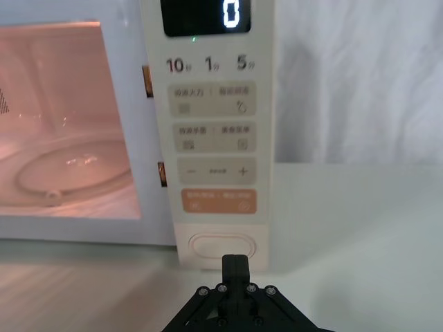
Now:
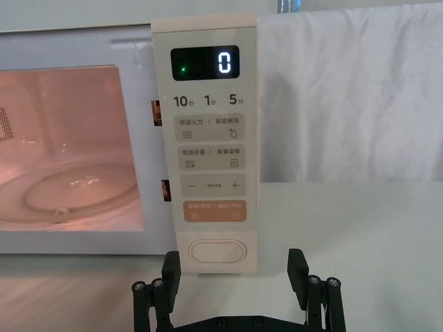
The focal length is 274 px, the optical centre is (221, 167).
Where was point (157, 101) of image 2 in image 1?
[148, 66]
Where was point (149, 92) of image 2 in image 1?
[138, 55]
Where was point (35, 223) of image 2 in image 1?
[24, 207]
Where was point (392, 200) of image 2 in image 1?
[424, 186]
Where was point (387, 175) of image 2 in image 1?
[417, 157]
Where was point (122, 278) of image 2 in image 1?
[117, 270]
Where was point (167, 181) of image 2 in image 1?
[163, 164]
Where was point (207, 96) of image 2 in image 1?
[208, 58]
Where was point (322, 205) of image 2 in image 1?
[343, 191]
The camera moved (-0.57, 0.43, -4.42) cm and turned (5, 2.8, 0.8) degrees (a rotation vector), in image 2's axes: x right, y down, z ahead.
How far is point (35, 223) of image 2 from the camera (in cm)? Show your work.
Same point in image 1: (24, 207)
Lens distortion: small
Without the rotation = (24, 207) rotated by (-5, -2.8, -0.8) degrees = (0, 237)
Shift in x = 0 - 35 = -35 px
Pixels from centre = 0 - 221 = -221 px
Depth = (focal length · move right - pixels from centre · move ahead) / shift = (274 · (-0.57) - (-221) · (-4.42)) / (-35) = (-156.18 - 976.82) / (-35) = -1133 / (-35) = 32.4 cm
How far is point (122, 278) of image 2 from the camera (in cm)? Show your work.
Same point in image 1: (117, 270)
Lens distortion: small
Without the rotation = (117, 270) rotated by (-5, -2.8, -0.8) degrees = (99, 302)
Shift in y = 302 - 278 = 24 px
Pixels from centre = 302 - 167 = 135 px
Depth = (focal length · move down - pixels from centre · move ahead) / shift = (274 · 0.43 - 135 · (-4.42)) / 24 = (117.82 - (-596.7)) / 24 = 714.52 / 24 = 29.8 cm
